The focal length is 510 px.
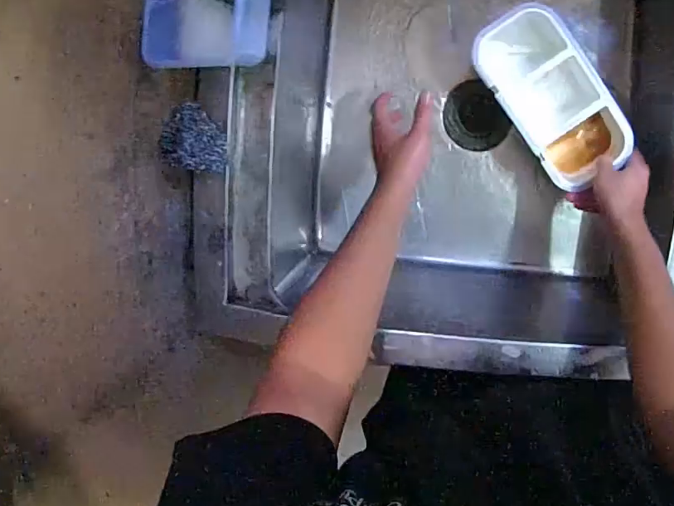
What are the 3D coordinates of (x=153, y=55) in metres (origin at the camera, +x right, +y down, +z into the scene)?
(-0.203, -0.204, 0.492)

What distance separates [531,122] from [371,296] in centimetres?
30.2

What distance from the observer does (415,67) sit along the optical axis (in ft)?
2.397

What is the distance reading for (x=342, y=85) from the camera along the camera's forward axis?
0.757 metres

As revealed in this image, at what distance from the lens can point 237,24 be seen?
0.446m

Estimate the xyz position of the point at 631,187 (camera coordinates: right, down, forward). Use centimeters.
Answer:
(33.7, -6.9, 51.2)

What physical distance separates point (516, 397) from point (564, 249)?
11.82 inches

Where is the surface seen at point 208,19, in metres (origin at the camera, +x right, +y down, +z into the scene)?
(-0.149, -0.251, 0.507)

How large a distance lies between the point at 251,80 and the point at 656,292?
0.509 meters

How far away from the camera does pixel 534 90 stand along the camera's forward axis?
1.944 ft

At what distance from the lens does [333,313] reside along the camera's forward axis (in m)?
0.472

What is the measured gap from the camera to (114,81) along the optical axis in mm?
439

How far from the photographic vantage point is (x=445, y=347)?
581 millimetres

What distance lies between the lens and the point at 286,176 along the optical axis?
79.0 cm

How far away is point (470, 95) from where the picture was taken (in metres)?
0.739
